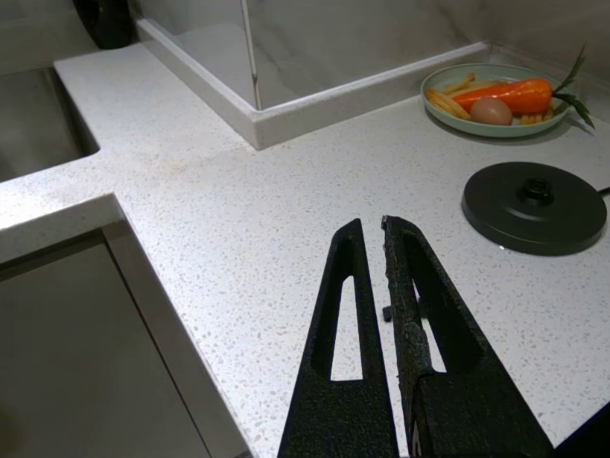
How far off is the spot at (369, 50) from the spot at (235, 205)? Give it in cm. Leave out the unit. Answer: 28.0
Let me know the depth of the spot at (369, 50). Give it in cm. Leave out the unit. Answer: 62.3
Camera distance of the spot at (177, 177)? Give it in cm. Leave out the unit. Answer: 56.5
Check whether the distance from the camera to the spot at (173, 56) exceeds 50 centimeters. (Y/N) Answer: Y
